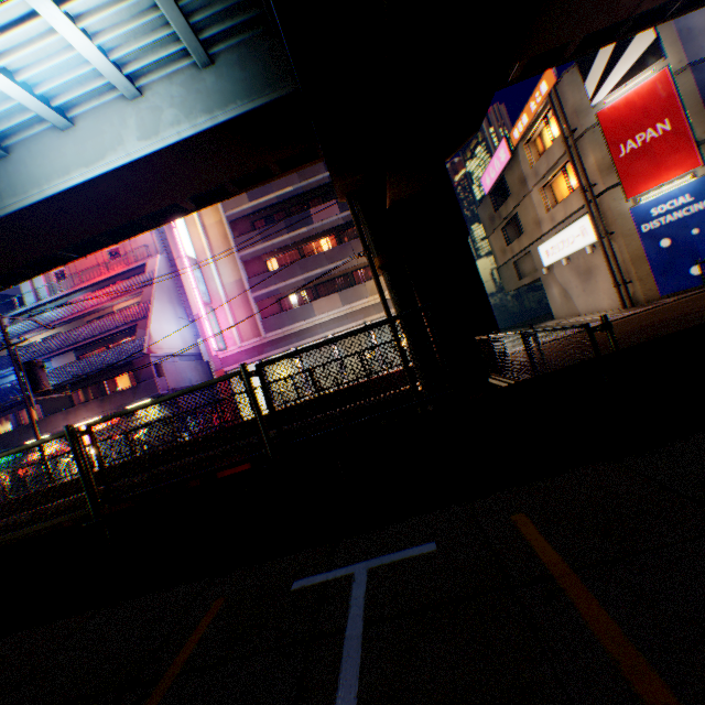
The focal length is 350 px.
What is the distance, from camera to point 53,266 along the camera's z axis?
14.0 meters

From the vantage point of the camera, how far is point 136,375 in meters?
27.5

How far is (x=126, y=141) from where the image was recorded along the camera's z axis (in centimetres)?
793

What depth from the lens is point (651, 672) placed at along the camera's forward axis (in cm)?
165

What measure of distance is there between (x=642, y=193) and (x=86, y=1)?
20175 mm

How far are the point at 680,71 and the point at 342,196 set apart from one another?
48.8 feet

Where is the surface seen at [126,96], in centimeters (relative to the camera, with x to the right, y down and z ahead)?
(-495, -561, 771)

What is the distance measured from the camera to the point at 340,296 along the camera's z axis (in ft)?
82.6

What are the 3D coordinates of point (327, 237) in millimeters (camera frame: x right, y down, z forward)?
(-1880, -8730, 26734)

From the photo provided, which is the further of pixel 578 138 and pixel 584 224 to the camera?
pixel 584 224

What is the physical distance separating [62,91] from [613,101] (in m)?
20.5

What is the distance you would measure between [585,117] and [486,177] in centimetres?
1212

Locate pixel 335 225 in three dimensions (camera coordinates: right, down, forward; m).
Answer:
(-1.22, -9.07, 25.14)

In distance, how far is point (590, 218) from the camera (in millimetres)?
17891

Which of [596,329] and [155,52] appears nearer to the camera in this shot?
[596,329]

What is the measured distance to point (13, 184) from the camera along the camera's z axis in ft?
26.9

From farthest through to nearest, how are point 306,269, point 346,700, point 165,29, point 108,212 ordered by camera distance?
point 306,269
point 108,212
point 165,29
point 346,700

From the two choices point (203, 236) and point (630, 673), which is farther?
point (203, 236)

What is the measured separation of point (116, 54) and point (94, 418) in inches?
1067

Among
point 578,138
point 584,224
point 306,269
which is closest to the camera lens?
point 578,138

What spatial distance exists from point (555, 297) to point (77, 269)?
42.1 meters

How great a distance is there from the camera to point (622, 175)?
16188mm

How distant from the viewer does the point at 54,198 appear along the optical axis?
27.1 feet
